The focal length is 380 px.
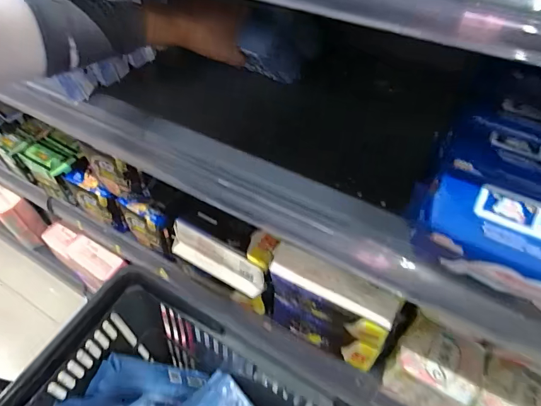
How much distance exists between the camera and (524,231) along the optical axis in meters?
0.27

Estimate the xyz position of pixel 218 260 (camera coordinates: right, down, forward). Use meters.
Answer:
(-0.086, 0.093, 0.612)

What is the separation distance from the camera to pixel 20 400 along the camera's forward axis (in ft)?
1.35

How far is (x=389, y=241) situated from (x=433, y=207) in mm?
76

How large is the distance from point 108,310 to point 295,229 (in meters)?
0.28

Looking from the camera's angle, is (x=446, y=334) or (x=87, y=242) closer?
(x=446, y=334)

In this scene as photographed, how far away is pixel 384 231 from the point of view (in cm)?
35.9

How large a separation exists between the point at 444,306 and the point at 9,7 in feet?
1.51

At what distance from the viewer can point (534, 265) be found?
26.4 centimetres

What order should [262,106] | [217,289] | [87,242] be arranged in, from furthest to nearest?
[87,242]
[217,289]
[262,106]

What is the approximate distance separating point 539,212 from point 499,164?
0.05 metres

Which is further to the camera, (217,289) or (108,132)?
(217,289)

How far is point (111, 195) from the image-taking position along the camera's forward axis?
67.4 cm

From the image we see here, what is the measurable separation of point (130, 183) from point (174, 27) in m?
0.30

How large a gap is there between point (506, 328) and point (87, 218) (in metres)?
0.72

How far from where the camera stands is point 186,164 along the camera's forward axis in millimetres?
434

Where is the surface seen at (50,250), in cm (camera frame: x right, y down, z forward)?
(-63.4, 13.7, 105.5)

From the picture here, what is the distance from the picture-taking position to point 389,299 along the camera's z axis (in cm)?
48.0

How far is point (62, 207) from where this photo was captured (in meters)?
0.80

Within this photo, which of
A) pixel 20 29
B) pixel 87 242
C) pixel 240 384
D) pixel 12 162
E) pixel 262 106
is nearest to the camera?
pixel 20 29

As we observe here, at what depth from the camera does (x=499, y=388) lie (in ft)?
1.67

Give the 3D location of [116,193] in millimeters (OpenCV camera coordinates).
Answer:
(-273, -16, 657)

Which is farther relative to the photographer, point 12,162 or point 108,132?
point 12,162
